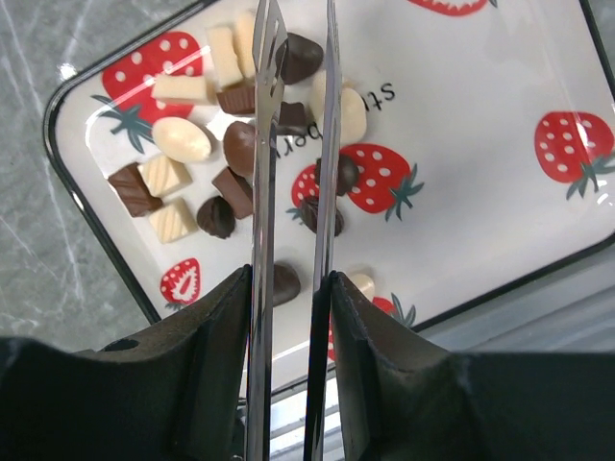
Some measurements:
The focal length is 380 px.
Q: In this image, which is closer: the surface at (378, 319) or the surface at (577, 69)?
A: the surface at (378, 319)
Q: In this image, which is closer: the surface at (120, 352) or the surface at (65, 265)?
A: the surface at (120, 352)
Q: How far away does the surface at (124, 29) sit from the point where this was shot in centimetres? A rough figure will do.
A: 26 cm
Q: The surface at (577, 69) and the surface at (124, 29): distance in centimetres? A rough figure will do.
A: 30 cm
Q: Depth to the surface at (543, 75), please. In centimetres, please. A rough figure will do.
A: 25 cm
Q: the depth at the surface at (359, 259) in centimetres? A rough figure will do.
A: 28 cm
